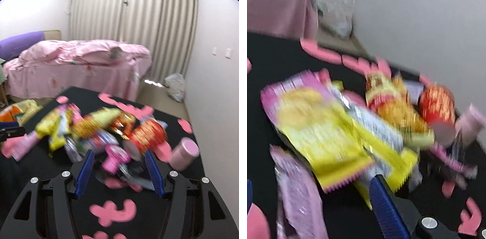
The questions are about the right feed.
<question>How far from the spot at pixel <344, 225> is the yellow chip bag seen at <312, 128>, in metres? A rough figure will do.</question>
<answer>Just about 0.08 metres.</answer>
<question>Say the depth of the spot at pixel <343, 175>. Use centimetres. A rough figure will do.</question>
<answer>I'd say 16 centimetres.</answer>
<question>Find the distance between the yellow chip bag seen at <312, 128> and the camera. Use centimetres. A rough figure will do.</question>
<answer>It's about 18 centimetres away.</answer>
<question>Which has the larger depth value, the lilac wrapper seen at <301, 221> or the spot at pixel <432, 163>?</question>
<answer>I think the spot at pixel <432, 163>.</answer>
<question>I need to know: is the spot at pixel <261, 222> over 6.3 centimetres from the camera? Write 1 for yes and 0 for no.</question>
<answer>1</answer>
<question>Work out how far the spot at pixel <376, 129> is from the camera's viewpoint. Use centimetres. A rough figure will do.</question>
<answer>Depth: 20 centimetres.</answer>
